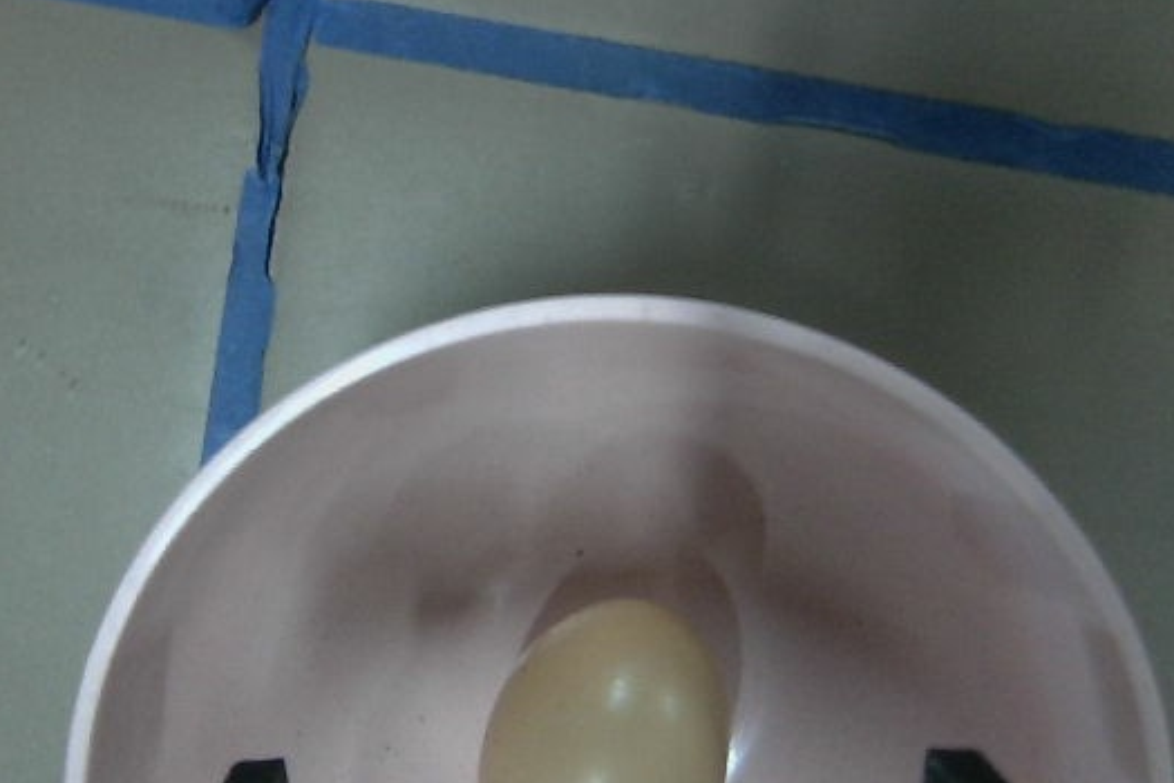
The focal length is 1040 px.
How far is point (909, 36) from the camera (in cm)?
19.2
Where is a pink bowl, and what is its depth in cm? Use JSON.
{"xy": [329, 607], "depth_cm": 18.8}
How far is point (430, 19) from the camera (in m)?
0.195
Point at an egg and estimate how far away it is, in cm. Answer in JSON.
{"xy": [604, 743], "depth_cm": 17.2}
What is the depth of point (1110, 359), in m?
0.199
